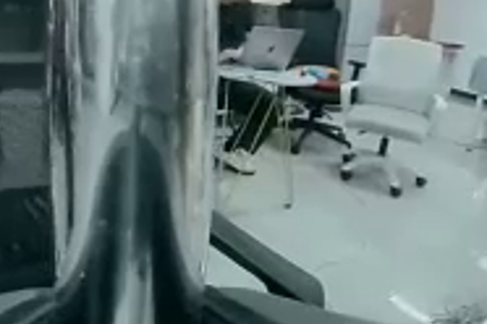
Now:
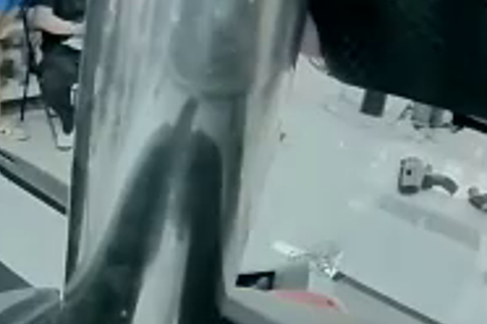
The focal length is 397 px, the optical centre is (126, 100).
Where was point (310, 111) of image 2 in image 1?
[449, 155]
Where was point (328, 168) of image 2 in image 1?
[472, 222]
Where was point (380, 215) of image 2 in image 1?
out of view
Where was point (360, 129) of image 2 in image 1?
out of view
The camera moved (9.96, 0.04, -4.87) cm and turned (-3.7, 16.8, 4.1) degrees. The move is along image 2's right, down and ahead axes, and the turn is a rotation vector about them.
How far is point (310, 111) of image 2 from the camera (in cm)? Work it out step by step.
Same point in image 1: (449, 155)
Lens distortion: too large to triangulate
Estimated depth ≈ 341.4 cm
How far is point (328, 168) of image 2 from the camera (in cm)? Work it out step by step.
Same point in image 1: (472, 222)
Lens distortion: too large to triangulate
Estimated depth ≈ 231.4 cm
